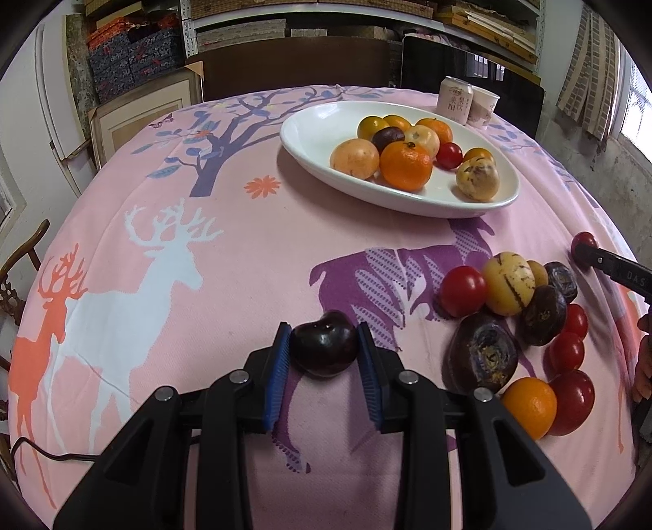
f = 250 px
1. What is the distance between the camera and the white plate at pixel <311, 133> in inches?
9.7 inches.
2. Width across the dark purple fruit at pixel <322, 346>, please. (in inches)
1.3 inches.
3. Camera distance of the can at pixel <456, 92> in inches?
12.5 inches.
